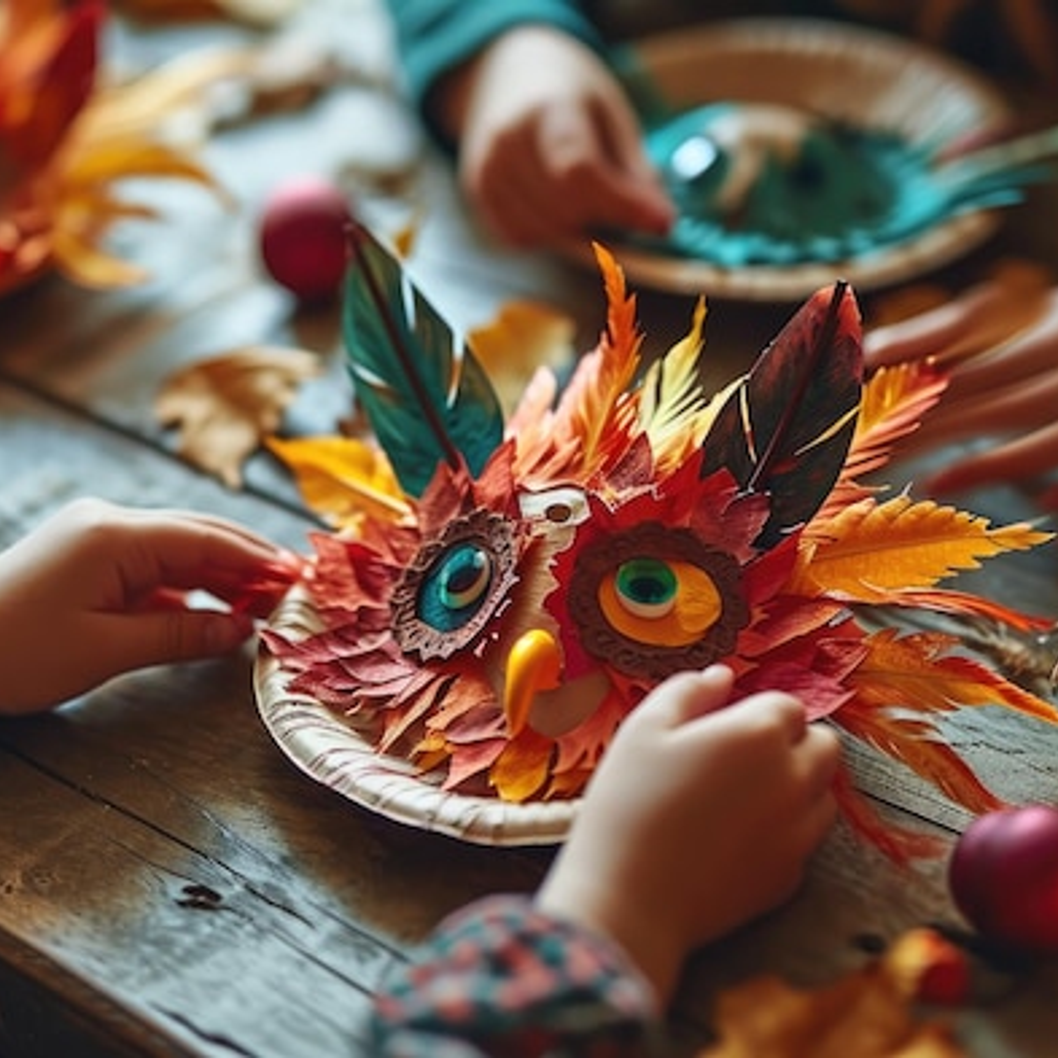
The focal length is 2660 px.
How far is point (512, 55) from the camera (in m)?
1.119
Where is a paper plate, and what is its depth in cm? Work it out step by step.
Pixel: (835, 95)
Endpoints: (577, 251), (1008, 117)
Size in pixels = √((1008 − 577)² + (251 − 117)²) = 451 px
Actual size ≈ 19.9 cm
Depth = focal length × actual size ÷ size in pixels = 2660 × 19.9 ÷ 451 = 117.4 cm
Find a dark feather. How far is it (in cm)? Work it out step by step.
Pixel: (413, 372)
Endpoints: (354, 230), (472, 472)
Size in pixels = √((472 − 354)² + (472 − 230)²) = 269 px
Actual size ≈ 8.8 cm
Depth = focal length × actual size ÷ size in pixels = 2660 × 8.8 ÷ 269 = 87.0 cm
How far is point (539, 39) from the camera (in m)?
1.128
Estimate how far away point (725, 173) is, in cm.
107.4
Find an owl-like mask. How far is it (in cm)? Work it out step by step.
Pixel: (612, 566)
Endpoints: (289, 588), (1043, 534)
Size in pixels = √((1043 − 289)² + (588 − 534)²) = 756 px
Actual size ≈ 23.1 cm
Depth = focal length × actual size ÷ size in pixels = 2660 × 23.1 ÷ 756 = 81.3 cm
